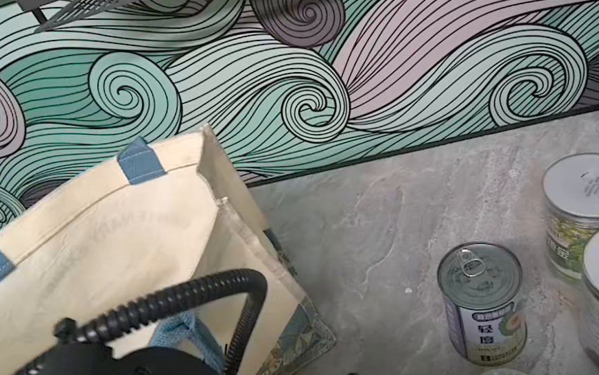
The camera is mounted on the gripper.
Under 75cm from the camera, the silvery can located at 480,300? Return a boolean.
True
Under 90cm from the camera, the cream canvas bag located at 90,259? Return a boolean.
True
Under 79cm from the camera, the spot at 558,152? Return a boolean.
True
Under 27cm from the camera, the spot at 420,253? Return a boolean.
False
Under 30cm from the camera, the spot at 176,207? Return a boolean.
False
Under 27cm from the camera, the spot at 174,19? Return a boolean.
False
